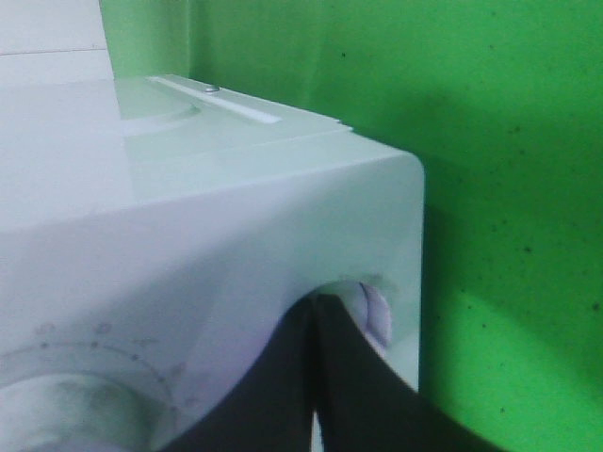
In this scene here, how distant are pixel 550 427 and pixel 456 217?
0.056 meters

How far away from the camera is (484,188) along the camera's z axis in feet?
0.395

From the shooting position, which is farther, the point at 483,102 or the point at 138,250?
the point at 483,102

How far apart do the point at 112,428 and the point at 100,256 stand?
0.030 m

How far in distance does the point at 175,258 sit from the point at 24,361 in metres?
0.030

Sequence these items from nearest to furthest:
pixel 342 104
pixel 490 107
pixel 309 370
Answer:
pixel 309 370 → pixel 490 107 → pixel 342 104

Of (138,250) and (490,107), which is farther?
(490,107)

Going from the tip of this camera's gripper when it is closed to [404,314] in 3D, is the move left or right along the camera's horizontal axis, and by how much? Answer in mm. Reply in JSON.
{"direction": "right", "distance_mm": 26}

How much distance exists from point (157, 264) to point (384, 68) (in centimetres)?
9.6

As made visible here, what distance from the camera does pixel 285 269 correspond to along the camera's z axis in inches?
4.02

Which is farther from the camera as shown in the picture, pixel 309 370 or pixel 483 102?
pixel 483 102

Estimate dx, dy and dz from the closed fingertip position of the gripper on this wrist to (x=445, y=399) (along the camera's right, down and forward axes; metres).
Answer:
(0.044, 0.028, 0.027)

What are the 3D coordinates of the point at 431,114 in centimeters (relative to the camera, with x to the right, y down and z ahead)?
(3.7, -2.7, 13.4)

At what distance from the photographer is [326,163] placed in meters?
0.106

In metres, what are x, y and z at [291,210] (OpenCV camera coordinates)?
(-0.002, 0.000, 0.100)

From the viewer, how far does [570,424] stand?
0.110 meters

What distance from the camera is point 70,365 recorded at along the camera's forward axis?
0.282 feet

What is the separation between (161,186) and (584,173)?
0.086 meters

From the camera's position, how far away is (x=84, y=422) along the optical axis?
0.262ft

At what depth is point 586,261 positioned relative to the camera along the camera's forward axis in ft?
0.325

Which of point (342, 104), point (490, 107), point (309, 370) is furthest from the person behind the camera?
point (342, 104)

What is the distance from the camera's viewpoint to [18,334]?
0.081m

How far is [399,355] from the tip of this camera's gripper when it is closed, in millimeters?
27

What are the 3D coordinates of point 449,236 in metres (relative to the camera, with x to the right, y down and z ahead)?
(0.042, 0.008, 0.133)

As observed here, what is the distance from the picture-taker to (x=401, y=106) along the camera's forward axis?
0.144m

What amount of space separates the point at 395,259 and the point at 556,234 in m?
0.035

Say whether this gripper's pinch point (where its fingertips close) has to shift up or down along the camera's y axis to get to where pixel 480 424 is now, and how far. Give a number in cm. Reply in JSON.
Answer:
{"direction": "down", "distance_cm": 3.0}
